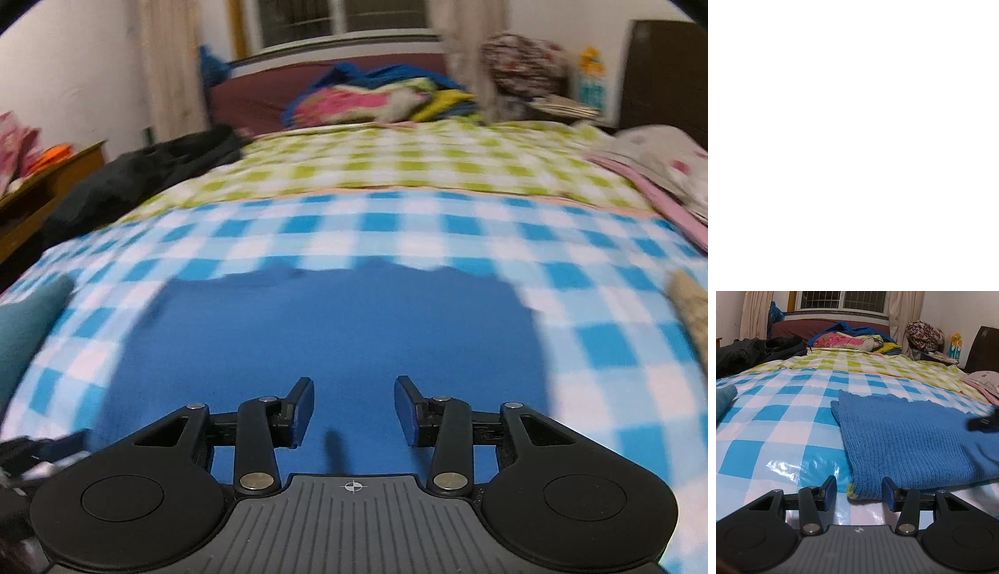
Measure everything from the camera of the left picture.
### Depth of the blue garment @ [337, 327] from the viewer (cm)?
Roughly 25 cm.

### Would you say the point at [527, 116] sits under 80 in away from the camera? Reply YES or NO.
YES.

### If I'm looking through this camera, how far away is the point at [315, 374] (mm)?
Roughly 214 mm.

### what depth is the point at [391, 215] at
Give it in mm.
Roughly 447 mm.

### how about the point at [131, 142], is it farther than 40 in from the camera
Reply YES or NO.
YES.

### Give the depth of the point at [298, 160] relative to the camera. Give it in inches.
Roughly 29 in.

